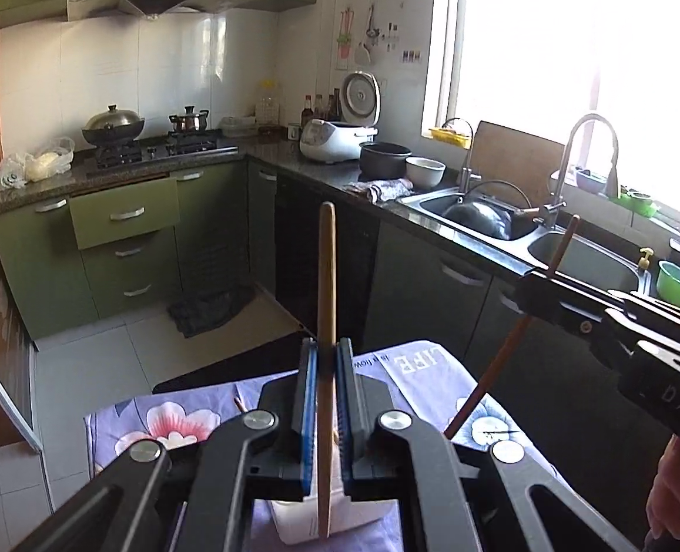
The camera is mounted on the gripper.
Of the two, point (234,221) and point (40,193), which is closest to the camera? -> point (40,193)
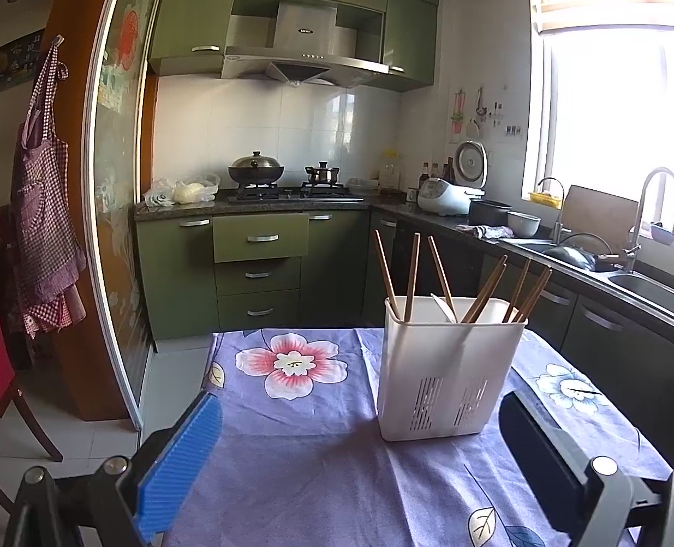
Of the two, point (344,58) and point (319,149), which is closest to the camera? -> point (344,58)
